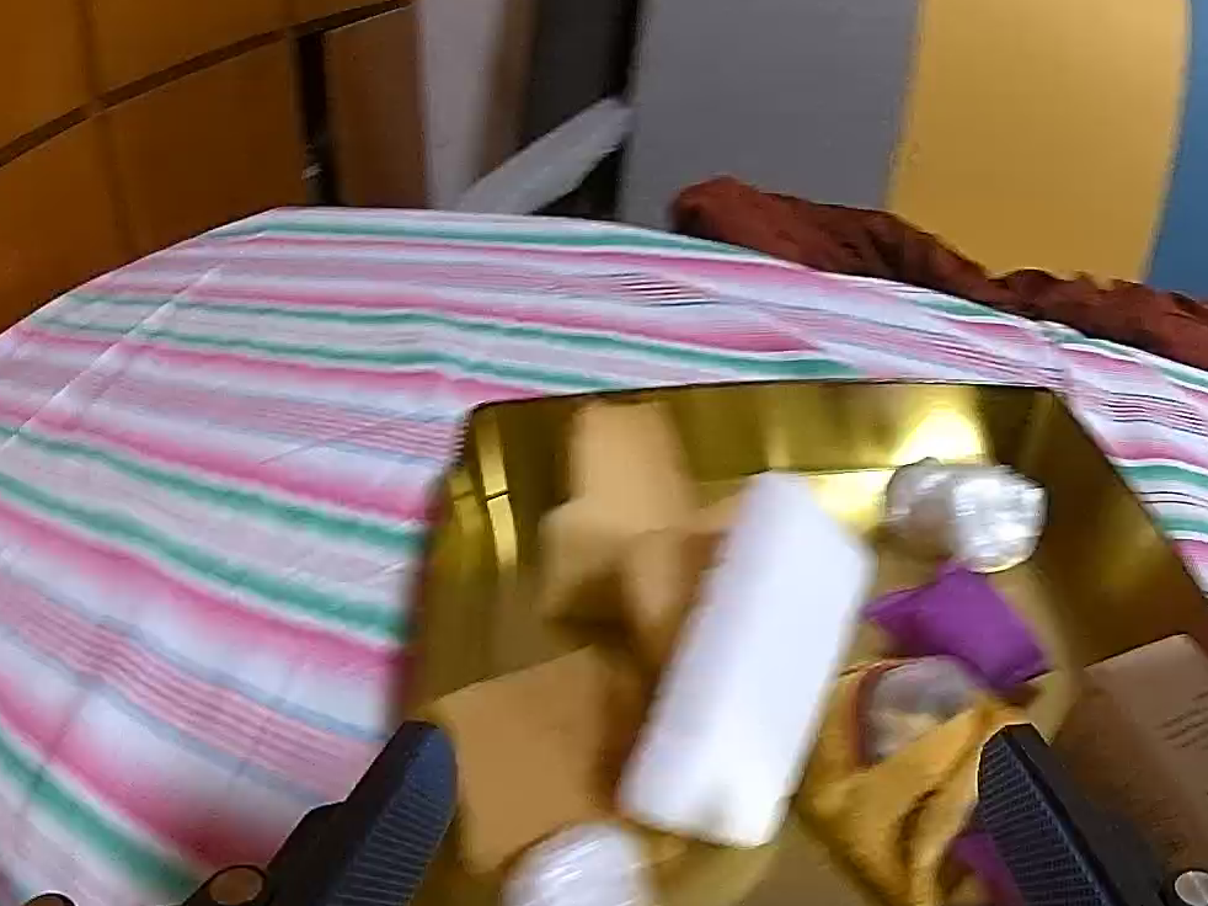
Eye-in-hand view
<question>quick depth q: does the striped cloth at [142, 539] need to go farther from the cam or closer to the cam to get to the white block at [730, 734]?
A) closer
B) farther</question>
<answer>A</answer>
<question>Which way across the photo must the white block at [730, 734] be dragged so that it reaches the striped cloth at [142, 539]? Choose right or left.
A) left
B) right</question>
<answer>A</answer>
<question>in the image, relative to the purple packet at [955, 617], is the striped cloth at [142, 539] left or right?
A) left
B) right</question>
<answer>A</answer>
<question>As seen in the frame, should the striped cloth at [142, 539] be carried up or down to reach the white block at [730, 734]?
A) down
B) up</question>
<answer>A</answer>
